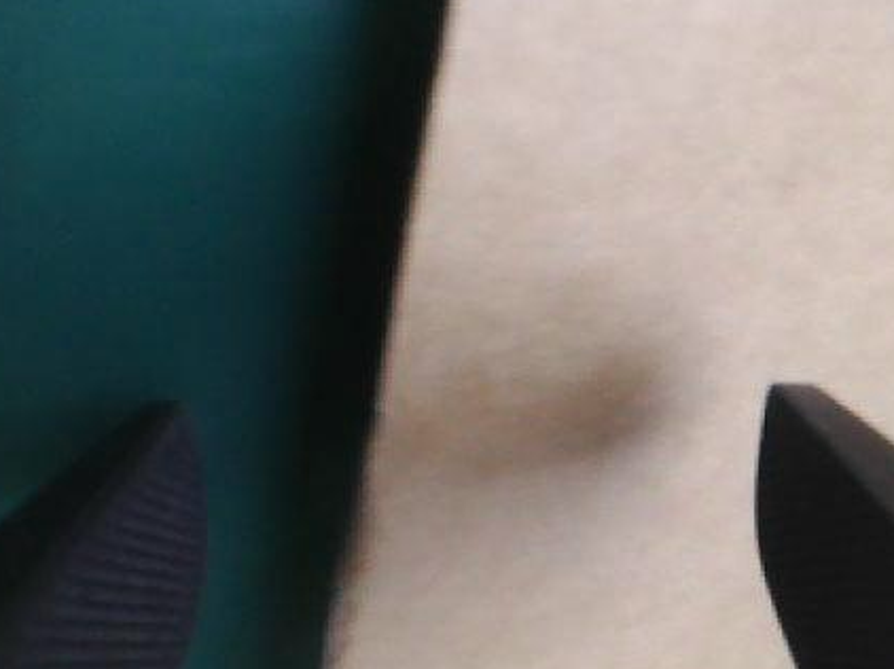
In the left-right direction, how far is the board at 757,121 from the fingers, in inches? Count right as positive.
+1.3
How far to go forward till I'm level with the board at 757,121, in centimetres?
2.2
